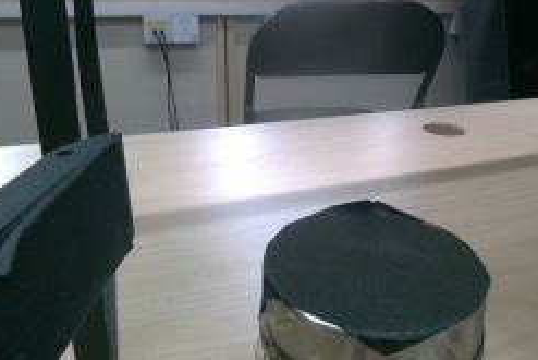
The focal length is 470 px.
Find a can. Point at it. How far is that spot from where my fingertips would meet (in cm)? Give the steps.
Where the fingertips would meet: pixel (348, 149), depth ≈ 11.4 cm
Can: pixel (373, 300), depth ≈ 10.2 cm
Ahead = object depth − fingertip depth = 10.2 − 11.4 = -1.2 cm
Right of the fingertips ≈ 0.4 cm
Down from the fingertips ≈ 3.2 cm
Total distance = √(ahead² + right² + down²) = √((-1.2)² + 0.4² + 3.2²) = 3.4 cm
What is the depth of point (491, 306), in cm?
26.1
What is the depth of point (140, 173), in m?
0.421
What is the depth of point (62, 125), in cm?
15.5
